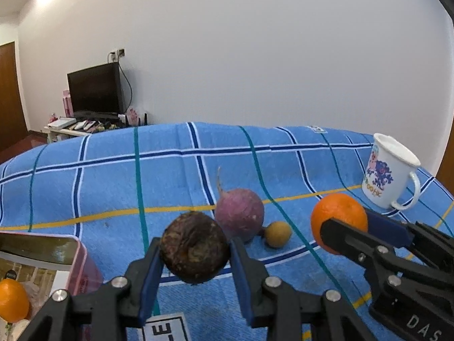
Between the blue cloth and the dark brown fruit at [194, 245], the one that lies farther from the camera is the blue cloth.
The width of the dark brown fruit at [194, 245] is 3.6 cm.
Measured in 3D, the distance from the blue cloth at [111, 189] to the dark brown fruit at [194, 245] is 15.6 cm.
